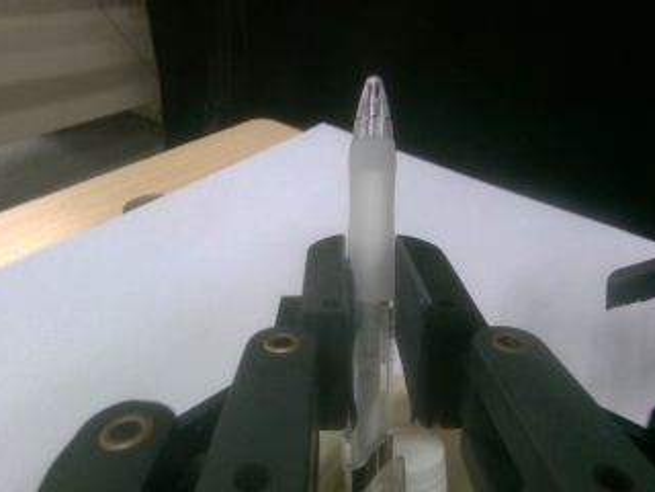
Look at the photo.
- larger camera distance the point at [516, 62] or the pen at pixel [375, 193]: the point at [516, 62]
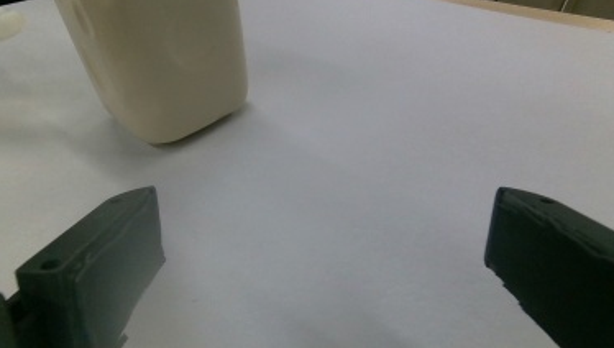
- larger camera distance the cream pen cup at pixel [164, 54] or the point at [514, 138]: the point at [514, 138]
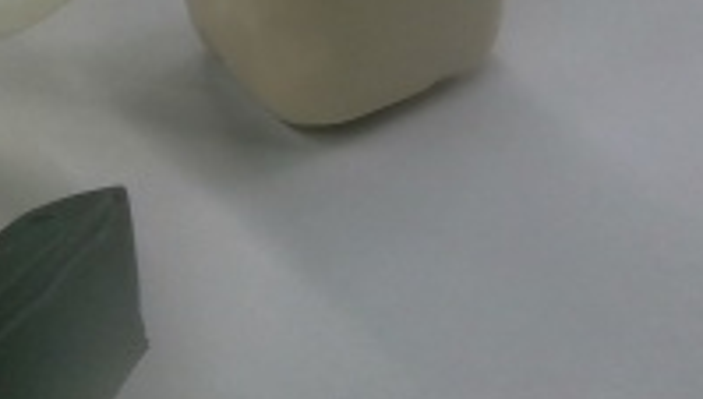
- larger camera distance the point at [319, 171] or the point at [365, 330]: the point at [319, 171]
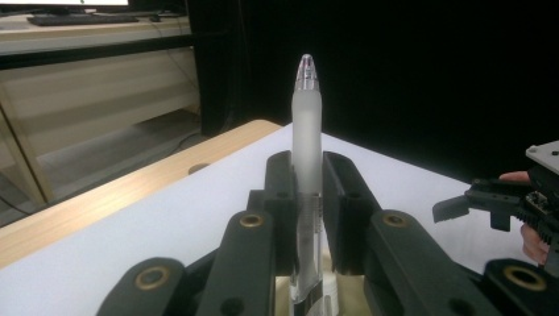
- larger camera distance the point at [384, 65] or the pen at pixel [306, 163]: the point at [384, 65]
